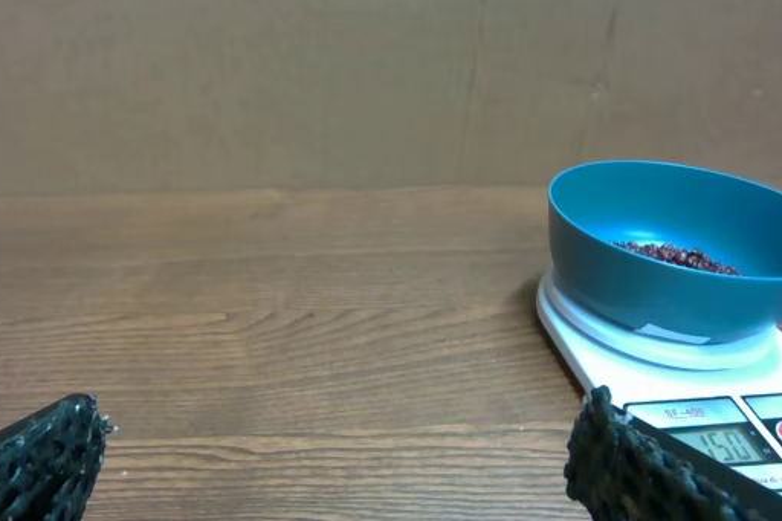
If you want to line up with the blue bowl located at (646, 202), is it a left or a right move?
Right.
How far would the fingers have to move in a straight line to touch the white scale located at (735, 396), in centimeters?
30.8cm.
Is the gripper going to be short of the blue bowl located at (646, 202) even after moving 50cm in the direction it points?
No.
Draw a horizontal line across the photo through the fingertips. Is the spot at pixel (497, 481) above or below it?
Below.
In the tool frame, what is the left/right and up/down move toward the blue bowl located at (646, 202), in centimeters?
Right by 24.4cm, down by 7.1cm.
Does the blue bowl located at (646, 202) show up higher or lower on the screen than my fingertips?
Higher.
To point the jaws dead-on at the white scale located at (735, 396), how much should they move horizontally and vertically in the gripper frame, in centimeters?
Right by 23.1cm, down by 13.5cm.
